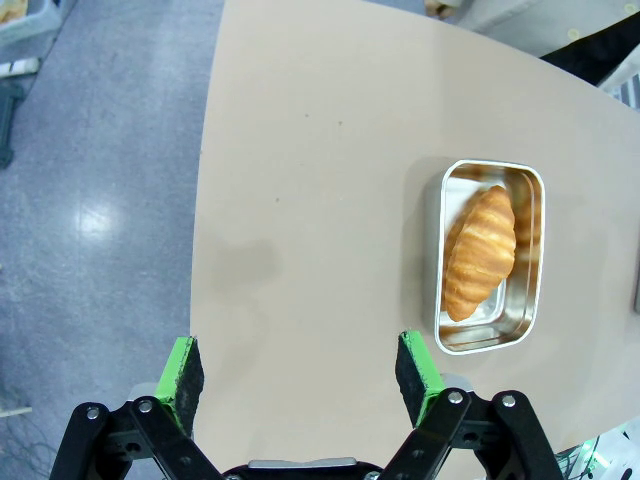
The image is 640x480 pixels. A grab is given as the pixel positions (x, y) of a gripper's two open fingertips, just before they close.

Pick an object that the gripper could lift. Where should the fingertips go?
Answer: [[503, 185], [504, 157]]

